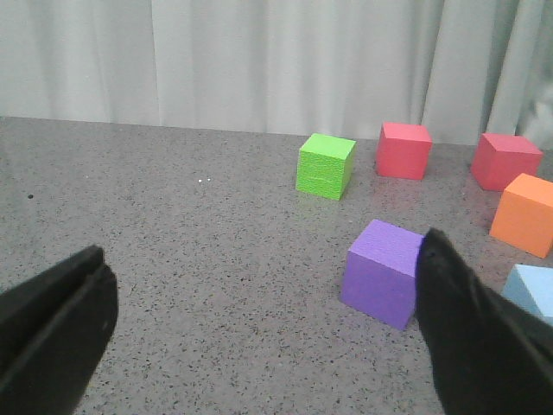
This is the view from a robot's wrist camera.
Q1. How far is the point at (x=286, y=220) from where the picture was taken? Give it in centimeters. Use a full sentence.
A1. The point at (x=286, y=220) is at a depth of 49.8 centimeters.

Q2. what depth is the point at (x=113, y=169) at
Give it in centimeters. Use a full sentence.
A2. The range from the camera to the point at (x=113, y=169) is 58.9 centimeters.

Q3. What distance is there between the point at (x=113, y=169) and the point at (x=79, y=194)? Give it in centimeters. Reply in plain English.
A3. Straight-line distance, the point at (x=113, y=169) to the point at (x=79, y=194): 7.3 centimeters.

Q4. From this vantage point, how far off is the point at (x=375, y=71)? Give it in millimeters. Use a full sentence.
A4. Seen from the camera, the point at (x=375, y=71) lies at a depth of 674 millimeters.

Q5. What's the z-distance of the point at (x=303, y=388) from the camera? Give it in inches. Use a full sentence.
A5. The distance between the lens and the point at (x=303, y=388) is 12.3 inches.

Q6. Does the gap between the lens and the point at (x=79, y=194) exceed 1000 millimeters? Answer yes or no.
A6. No.

